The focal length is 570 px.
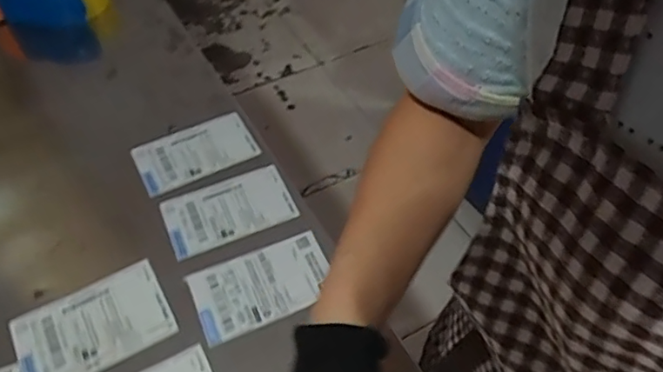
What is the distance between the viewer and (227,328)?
51.8 cm

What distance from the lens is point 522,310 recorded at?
272mm

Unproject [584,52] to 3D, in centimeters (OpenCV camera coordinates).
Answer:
(9.1, -4.8, 20.6)

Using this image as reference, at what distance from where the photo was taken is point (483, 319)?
283mm

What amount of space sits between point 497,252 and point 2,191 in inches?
31.00

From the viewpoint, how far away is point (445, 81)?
14.02 inches

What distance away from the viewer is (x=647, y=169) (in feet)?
0.612

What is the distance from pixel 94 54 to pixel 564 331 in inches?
33.05

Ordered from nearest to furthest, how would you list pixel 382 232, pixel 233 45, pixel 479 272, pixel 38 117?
pixel 479 272, pixel 382 232, pixel 38 117, pixel 233 45

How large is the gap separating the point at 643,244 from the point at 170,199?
50.2 centimetres

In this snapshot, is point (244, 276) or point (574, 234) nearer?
point (574, 234)

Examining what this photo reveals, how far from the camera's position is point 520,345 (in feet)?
0.909

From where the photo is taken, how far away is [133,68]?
2.512 feet

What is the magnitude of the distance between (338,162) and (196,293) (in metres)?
1.244

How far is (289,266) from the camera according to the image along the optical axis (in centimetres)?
55.8

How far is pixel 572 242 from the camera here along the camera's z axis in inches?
8.26

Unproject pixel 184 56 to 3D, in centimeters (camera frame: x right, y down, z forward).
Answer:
(-20.3, -18.0, 78.6)

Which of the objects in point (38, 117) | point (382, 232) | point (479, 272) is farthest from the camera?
point (38, 117)

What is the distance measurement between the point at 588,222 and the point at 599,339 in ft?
0.157

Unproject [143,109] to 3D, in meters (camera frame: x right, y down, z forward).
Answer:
(-0.279, -0.113, 0.846)

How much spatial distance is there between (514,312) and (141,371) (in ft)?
1.145

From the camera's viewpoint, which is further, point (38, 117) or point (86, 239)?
point (86, 239)

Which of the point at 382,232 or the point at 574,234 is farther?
the point at 382,232
